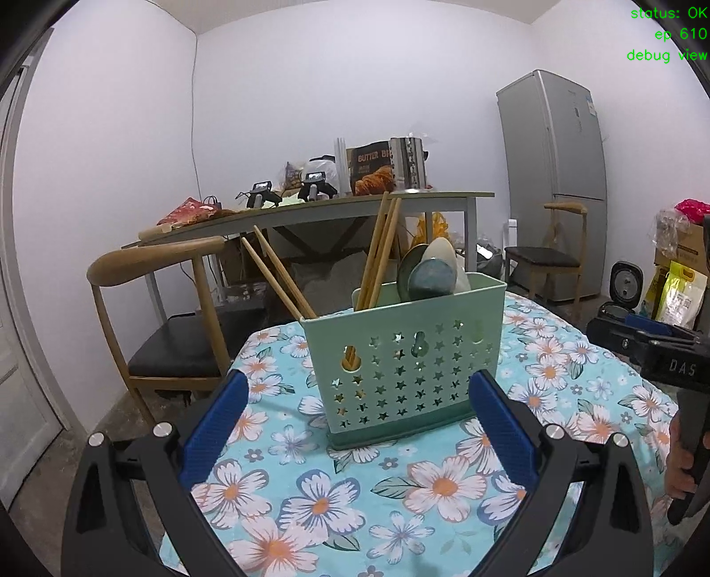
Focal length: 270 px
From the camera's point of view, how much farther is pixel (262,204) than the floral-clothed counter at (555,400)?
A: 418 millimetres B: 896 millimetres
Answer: B: 896 millimetres
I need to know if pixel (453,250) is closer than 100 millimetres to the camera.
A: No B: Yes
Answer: A: No
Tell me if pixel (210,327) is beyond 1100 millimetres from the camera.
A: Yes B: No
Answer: B: No
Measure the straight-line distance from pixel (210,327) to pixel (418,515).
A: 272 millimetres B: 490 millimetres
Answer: B: 490 millimetres
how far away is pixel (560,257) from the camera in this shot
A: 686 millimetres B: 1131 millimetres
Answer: B: 1131 millimetres
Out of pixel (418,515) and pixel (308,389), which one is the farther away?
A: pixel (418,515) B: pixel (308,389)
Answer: B: pixel (308,389)
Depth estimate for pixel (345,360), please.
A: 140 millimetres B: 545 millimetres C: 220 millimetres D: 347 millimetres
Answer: C: 220 millimetres
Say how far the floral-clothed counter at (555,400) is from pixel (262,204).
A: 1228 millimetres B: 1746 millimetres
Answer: A: 1228 millimetres
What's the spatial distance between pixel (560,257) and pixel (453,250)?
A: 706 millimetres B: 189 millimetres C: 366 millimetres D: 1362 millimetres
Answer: D: 1362 millimetres
